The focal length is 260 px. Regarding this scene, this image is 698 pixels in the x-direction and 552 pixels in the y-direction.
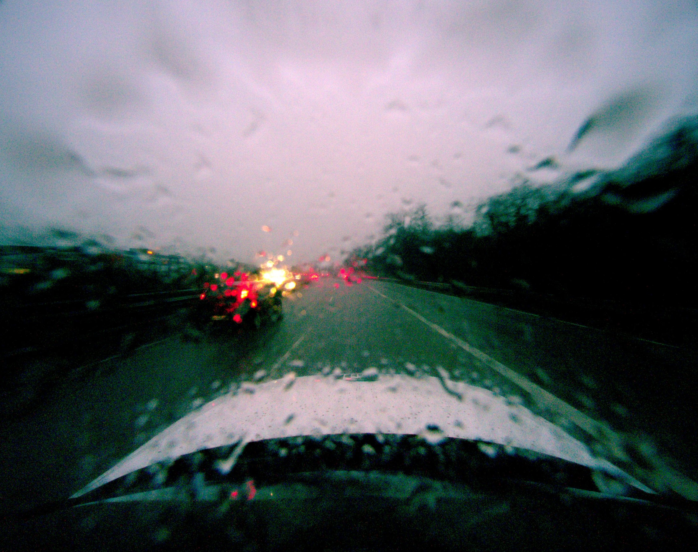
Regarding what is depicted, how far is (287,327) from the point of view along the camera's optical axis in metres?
7.91

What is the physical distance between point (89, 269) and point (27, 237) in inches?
179

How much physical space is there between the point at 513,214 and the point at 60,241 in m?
59.9

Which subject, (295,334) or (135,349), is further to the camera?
(295,334)

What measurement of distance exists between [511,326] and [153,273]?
38.4 metres

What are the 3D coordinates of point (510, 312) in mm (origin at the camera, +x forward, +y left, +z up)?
(10487, -6297, -1505)

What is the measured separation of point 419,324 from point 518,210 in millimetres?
48757

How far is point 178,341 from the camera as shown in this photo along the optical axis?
5613 mm

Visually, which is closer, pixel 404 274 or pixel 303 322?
pixel 303 322

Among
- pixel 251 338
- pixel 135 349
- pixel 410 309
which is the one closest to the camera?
pixel 135 349

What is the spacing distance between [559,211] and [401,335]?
13.6 m

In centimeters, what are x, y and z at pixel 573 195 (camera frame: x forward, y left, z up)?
(1359, -1145, 405)

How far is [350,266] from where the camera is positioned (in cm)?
7428

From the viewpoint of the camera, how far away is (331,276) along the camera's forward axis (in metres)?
73.9

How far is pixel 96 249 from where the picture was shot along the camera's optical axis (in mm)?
24811

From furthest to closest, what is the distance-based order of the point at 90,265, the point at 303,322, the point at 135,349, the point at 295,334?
the point at 90,265
the point at 303,322
the point at 295,334
the point at 135,349

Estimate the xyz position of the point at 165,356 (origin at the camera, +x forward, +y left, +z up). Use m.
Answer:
(5.47, 3.95, -1.69)

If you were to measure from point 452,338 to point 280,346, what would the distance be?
397 cm

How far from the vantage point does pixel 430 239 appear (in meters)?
35.2

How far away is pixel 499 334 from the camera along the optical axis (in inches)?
259

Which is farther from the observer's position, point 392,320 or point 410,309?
point 410,309

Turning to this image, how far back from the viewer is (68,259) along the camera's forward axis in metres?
24.2

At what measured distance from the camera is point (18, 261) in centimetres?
2062
